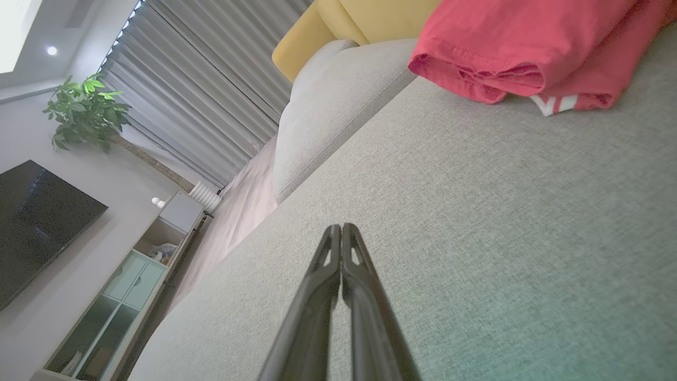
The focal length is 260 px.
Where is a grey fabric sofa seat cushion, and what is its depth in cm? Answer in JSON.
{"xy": [365, 75], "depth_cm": 63.2}
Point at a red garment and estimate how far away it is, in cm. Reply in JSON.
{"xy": [553, 49], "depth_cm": 14.3}
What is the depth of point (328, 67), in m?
1.088
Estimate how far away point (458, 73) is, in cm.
21.1
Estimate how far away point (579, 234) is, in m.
0.119
